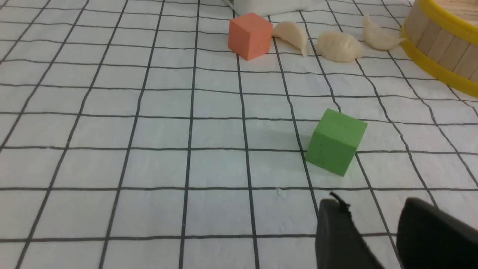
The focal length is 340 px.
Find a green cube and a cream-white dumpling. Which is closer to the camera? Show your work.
Green cube: pixel (339, 131), depth ≈ 26.3 cm
Cream-white dumpling: pixel (339, 47), depth ≈ 40.0 cm
Depths: 26.3 < 40.0
Closer: green cube
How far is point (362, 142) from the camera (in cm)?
31.1
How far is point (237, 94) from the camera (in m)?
0.35
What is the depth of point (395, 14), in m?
0.52
